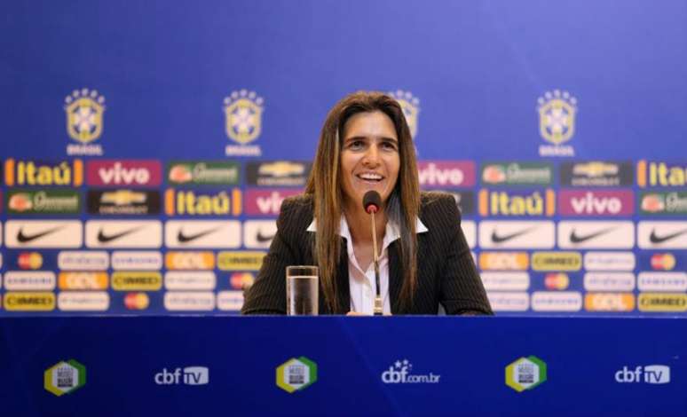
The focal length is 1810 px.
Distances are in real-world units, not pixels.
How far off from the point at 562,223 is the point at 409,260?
4079 mm

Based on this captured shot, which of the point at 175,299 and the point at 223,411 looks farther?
the point at 175,299

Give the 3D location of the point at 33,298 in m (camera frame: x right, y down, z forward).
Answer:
(-1.60, 0.46, 9.34)

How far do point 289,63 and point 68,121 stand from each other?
46.3 inches

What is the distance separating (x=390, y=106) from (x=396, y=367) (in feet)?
6.91

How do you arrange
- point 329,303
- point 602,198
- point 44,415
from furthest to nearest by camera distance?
point 602,198, point 329,303, point 44,415

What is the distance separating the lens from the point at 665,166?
9180 mm

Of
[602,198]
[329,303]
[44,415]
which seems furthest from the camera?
[602,198]

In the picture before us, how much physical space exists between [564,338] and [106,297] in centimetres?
612

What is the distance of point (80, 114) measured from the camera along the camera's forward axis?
9336 mm

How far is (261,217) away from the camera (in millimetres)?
9328

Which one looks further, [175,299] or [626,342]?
[175,299]

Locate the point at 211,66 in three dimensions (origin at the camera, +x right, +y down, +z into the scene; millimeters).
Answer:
(-680, -730, 9359)

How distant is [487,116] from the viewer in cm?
927

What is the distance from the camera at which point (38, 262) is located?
367 inches

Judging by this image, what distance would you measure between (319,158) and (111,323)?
2063 millimetres

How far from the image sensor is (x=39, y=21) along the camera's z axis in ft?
30.8

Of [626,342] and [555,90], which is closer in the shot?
[626,342]

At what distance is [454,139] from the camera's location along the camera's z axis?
9273 millimetres

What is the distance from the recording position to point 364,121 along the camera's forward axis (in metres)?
5.42

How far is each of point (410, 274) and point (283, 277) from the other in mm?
375

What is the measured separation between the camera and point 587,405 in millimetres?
3389

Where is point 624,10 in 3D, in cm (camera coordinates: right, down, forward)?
(143, -101, 927)
